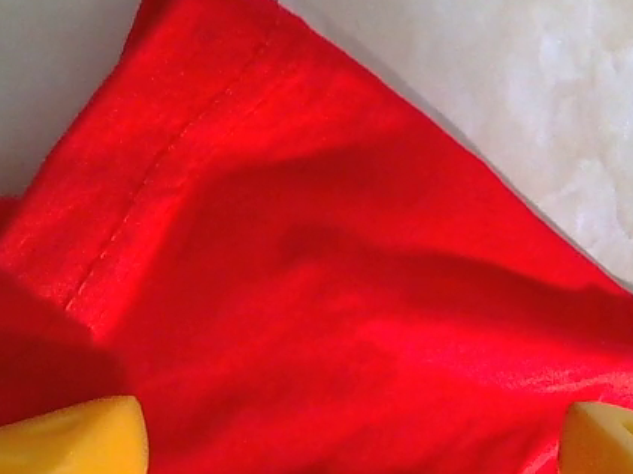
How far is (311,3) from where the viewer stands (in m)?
0.104

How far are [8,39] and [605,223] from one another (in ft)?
0.554

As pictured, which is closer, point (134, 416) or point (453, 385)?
point (134, 416)

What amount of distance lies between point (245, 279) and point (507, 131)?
0.259 feet

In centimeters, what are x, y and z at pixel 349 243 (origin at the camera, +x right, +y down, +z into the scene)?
(0.7, 0.1, 11.6)

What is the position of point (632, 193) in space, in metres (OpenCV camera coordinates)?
(0.104, -0.014, 0.188)

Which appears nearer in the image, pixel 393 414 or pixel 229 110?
pixel 229 110

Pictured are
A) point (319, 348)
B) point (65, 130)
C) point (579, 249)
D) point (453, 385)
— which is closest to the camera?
point (65, 130)

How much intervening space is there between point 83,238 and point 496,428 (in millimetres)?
125

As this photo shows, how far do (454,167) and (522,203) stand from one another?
0.030 meters

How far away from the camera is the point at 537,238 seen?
0.505 ft

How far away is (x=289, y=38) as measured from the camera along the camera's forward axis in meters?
0.096

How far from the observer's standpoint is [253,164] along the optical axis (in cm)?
10.2

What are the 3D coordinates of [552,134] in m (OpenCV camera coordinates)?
(0.063, -0.027, 0.155)

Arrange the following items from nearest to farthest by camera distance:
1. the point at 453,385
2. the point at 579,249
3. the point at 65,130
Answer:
1. the point at 65,130
2. the point at 453,385
3. the point at 579,249

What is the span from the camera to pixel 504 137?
144mm

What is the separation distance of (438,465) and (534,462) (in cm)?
4.4

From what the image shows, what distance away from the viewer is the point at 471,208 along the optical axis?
134 millimetres

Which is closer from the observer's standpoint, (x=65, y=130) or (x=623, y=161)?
(x=65, y=130)

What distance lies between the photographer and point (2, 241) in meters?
0.079

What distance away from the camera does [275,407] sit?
0.375 ft

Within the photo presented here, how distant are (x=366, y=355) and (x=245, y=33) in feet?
0.226

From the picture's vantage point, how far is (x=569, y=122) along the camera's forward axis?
0.518 feet
